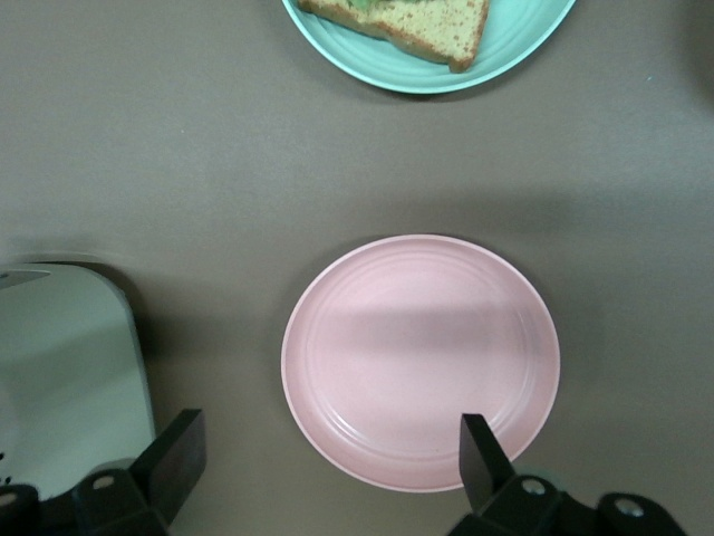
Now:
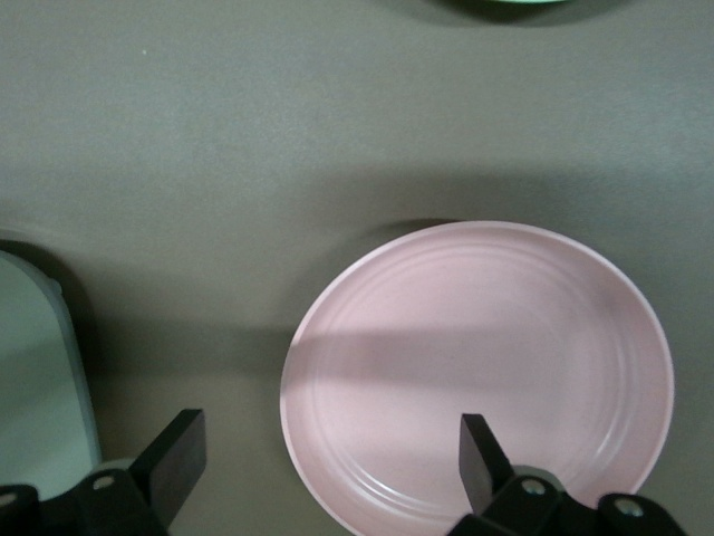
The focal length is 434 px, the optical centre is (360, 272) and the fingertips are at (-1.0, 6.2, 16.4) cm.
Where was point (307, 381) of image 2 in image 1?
[301, 356]
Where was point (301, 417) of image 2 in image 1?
[298, 383]
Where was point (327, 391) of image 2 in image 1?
[316, 363]
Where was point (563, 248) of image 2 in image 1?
[478, 254]
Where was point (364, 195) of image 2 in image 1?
[335, 220]
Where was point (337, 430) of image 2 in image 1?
[324, 392]
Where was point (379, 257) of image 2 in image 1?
[345, 262]
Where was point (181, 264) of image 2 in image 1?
[209, 274]
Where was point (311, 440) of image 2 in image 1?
[306, 400]
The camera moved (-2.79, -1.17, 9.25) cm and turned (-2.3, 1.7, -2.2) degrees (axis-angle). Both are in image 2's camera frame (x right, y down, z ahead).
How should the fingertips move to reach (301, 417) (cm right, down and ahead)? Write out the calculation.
In image 1: (298, 383)
Lens distortion: small
With the camera's turn undone = (298, 383) rotated by (2.3, -1.7, 2.2) degrees = (282, 362)
Parallax in y = 362 − 417 = -55 px
Pixels from centre = 362 − 272 = 90 px
Depth = (focal length × move down − pixels from centre × move ahead) / parallax = (434 × (-1.17) − 90 × 9.25) / (-55) = (-507.78 − 832.5) / (-55) = -1340.28 / (-55) = 24.4 cm
Right of the camera = (x − centre x) × depth / focal length = (301 − 360) × 24.4 / 434 = -3.3 cm
Down from the camera = (y − centre y) × depth / focal length = (417 − 272) × 24.4 / 434 = 8.2 cm
Offset = (right, down, depth) − fingertips = (-3.3, 8.2, 24.4) − (-1.0, 6.2, 16.4) = (-2.3, 2.0, 8.0) cm
Is that point where the fingertips would close? no
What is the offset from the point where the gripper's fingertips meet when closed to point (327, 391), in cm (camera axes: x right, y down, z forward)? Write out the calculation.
In image 1: (316, 363)
Lens distortion: small
With the camera's turn undone = (316, 363) rotated by (2.3, -1.7, 2.2) degrees = (300, 343)
Parallax in y = 343 − 391 = -48 px
Pixels from centre = 343 − 272 = 71 px
Depth = (focal length × move down − pixels from centre × move ahead) / parallax = (434 × (-1.17) − 71 × 9.25) / (-48) = (-507.78 − 656.75) / (-48) = -1164.53 / (-48) = 24.3 cm
Right of the camera = (x − centre x) × depth / focal length = (327 − 360) × 24.3 / 434 = -1.8 cm
Down from the camera = (y − centre y) × depth / focal length = (391 − 272) × 24.3 / 434 = 6.7 cm
Offset = (right, down, depth) − fingertips = (-1.8, 6.7, 24.3) − (-1.0, 6.2, 16.4) = (-0.8, 0.5, 7.9) cm
Is that point where the fingertips would close? no
